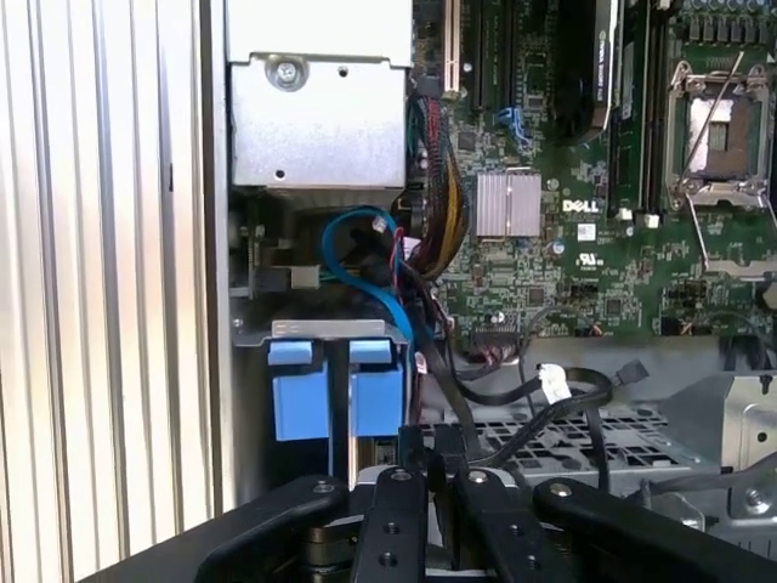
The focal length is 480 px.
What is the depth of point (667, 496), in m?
0.228
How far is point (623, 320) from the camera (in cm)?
34.3
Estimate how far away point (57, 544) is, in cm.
34.2
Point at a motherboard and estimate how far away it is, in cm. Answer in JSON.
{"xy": [651, 243], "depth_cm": 33.8}
